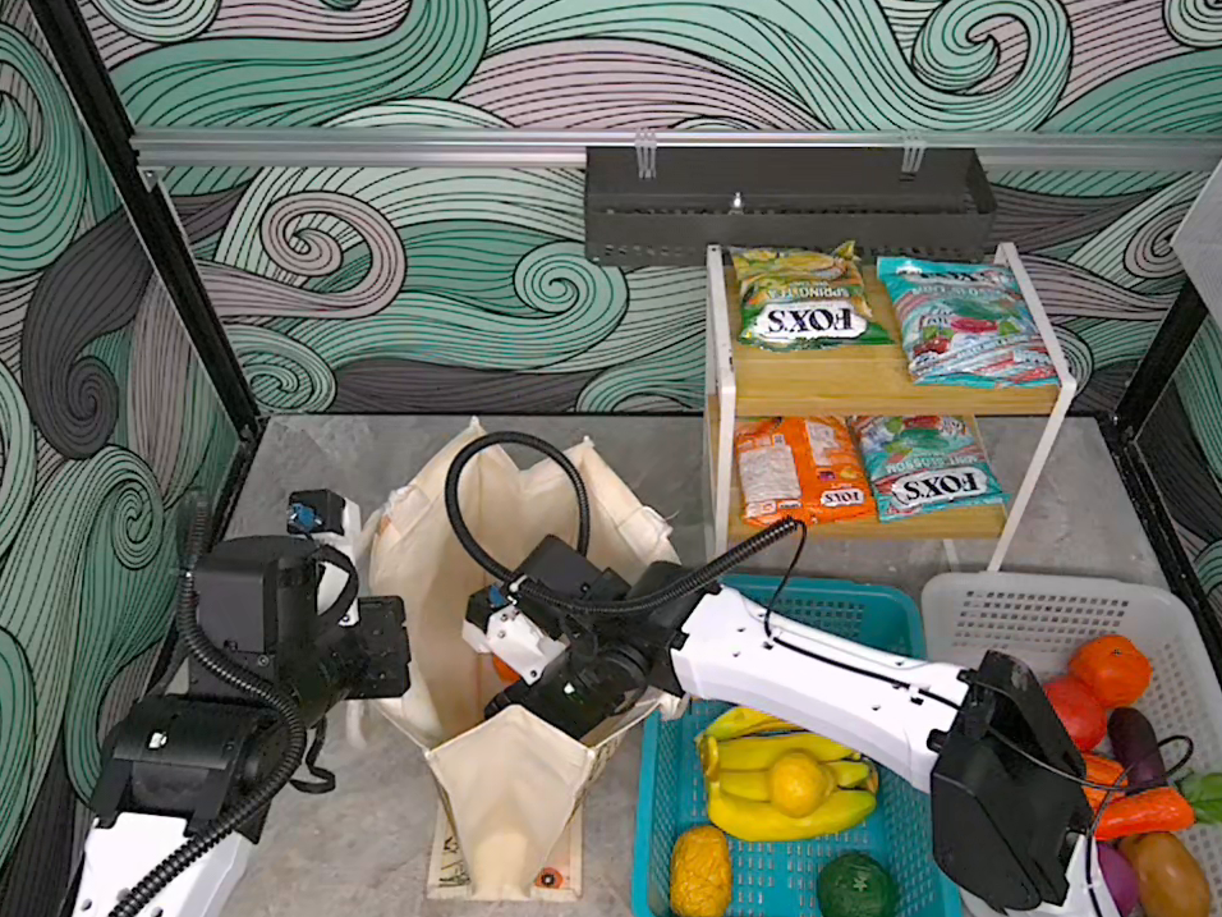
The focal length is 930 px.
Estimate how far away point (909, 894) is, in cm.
79.5
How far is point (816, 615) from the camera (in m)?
0.954
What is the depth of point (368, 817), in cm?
89.2
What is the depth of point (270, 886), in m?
0.854
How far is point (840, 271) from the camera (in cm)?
83.8
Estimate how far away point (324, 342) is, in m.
1.190
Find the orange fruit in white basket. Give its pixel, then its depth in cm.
(1111, 666), 92.9 cm
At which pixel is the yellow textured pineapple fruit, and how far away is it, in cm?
(701, 867), 81.2 cm
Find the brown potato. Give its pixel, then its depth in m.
(1172, 885), 0.798 m
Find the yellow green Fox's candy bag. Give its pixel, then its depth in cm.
(782, 298), 81.7 cm
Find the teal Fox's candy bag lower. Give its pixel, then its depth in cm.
(917, 464), 93.0 cm
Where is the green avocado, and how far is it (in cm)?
(857, 894), 79.2 cm
